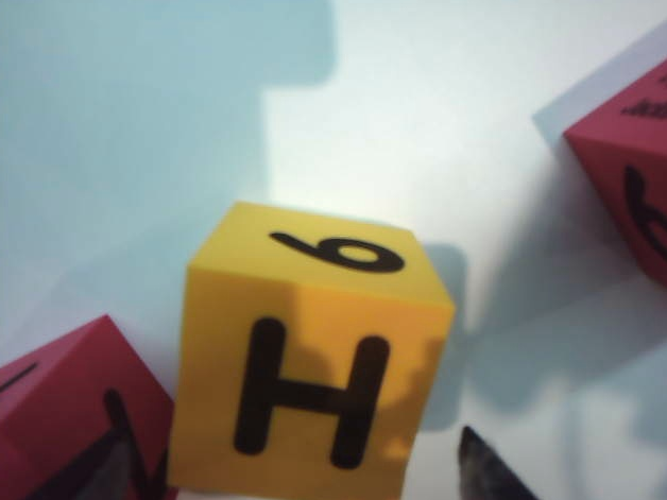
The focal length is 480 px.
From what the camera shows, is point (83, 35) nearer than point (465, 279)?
Yes

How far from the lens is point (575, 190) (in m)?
0.133

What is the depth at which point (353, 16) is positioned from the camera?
11.9 cm

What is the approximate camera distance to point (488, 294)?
14.3cm

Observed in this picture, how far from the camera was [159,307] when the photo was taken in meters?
0.145

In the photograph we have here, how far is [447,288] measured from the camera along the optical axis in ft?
0.468

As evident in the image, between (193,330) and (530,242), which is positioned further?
(530,242)

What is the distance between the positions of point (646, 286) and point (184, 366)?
0.131m

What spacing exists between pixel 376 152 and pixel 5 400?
0.107 metres

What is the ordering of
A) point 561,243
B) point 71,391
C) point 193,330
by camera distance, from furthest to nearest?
point 561,243, point 71,391, point 193,330

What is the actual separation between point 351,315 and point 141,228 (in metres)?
0.077

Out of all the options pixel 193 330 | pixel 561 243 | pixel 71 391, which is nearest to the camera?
pixel 193 330

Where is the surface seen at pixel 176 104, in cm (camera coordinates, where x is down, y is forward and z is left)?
(-3.8, 12.6, 4.1)

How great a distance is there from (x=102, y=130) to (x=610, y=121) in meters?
0.127

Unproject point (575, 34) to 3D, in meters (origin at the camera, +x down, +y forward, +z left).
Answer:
(-0.054, 0.120, -0.060)

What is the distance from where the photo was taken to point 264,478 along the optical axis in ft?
0.329

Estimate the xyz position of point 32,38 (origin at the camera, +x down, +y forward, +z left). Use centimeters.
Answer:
(-5.3, 12.2, 7.5)

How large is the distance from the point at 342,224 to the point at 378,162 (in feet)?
0.064

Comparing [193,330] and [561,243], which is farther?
[561,243]

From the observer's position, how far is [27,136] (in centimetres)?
12.9

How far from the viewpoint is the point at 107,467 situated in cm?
8.4

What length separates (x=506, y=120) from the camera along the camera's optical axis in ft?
0.417

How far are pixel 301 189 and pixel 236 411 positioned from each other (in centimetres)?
6.2
